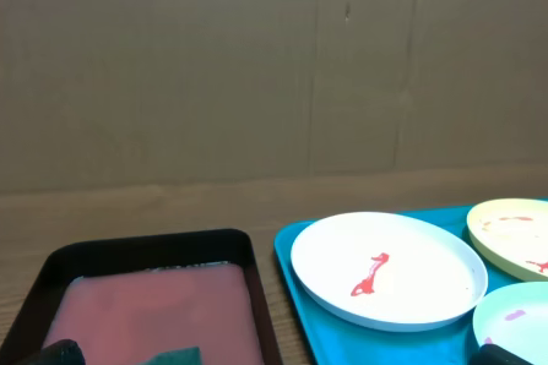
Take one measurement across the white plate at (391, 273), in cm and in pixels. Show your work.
Real size: about 18.0 cm
Opposite edges: (292, 253), (484, 291)
Apparent size = sqrt((484 - 292)^2 + (291 - 253)^2) = 196 px
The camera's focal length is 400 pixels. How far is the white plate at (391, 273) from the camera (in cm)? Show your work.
Distance from the camera = focal length * real size / apparent size = 400 * 18.0 / 196 = 36.7 cm
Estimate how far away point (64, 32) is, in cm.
49.5
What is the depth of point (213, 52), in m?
0.531
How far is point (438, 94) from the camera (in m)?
0.601
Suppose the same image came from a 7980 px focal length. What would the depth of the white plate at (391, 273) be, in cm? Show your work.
Distance from the camera = focal length * real size / apparent size = 7980 * 18.0 / 196 = 732.9 cm
